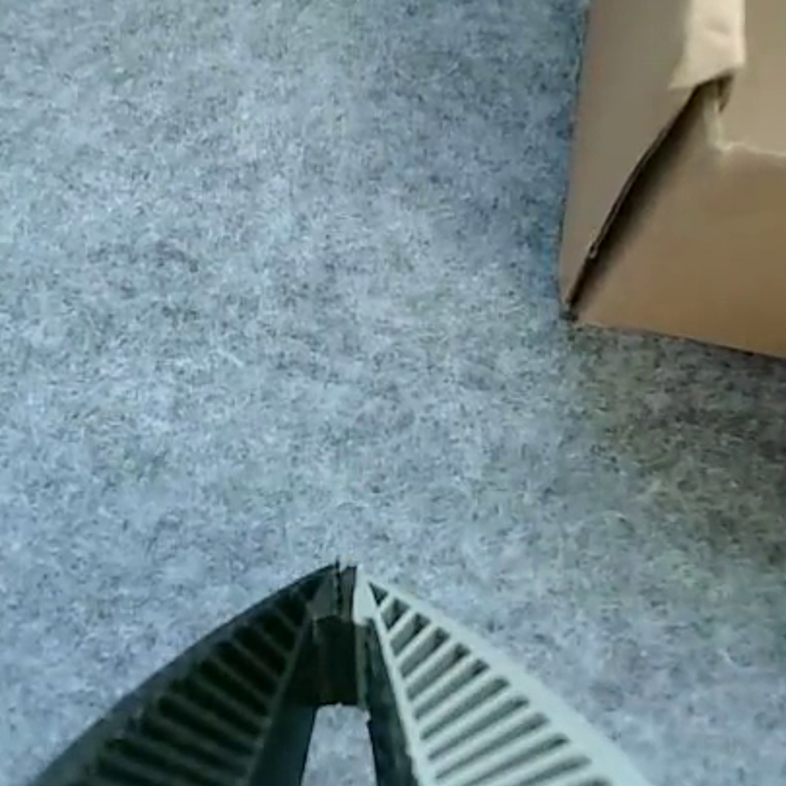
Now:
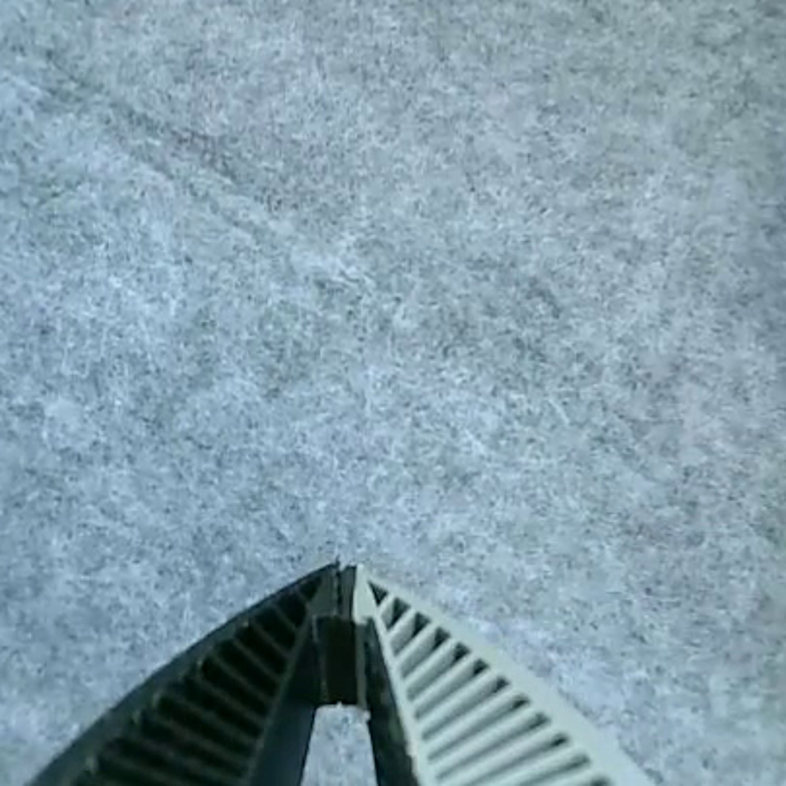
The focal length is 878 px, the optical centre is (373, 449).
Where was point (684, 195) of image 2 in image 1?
[280, 100]
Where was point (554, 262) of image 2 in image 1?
[174, 221]
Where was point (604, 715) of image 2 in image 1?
hidden
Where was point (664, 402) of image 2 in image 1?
[330, 305]
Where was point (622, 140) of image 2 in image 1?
[200, 76]
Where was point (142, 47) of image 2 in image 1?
out of view
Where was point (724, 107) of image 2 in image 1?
[292, 0]
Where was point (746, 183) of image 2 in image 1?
[338, 62]
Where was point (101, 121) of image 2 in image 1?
out of view
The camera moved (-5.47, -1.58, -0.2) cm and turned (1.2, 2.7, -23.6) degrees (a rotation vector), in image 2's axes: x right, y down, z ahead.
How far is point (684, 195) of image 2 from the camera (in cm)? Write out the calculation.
In image 1: (280, 100)
Lens distortion: small
Corrected for the turn = (280, 100) rotated by (-1.2, -2.7, 23.6) degrees = (383, 104)
Disparity in x = 383 − 684 = -301 px
Pixels from centre = 383 − 373 = 10 px
Depth = (focal length × move right − pixels from centre × move ahead) / disparity = (878 × (-5.47) − 10 × (-0.2)) / (-301) = (-4802.66 − (-2)) / (-301) = -4800.66 / (-301) = 15.9 cm
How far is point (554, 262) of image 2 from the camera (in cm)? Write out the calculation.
In image 1: (174, 221)
Lens distortion: small
Corrected for the turn = (174, 221) rotated by (-1.2, -2.7, 23.6) degrees = (238, 169)
Disparity in x = 238 − 554 = -316 px
Pixels from centre = 238 − 373 = -135 px
Depth = (focal length × move right − pixels from centre × move ahead) / disparity = (878 × (-5.47) − (-135) × (-0.2)) / (-316) = (-4802.66 − 27) / (-316) = -4829.66 / (-316) = 15.3 cm
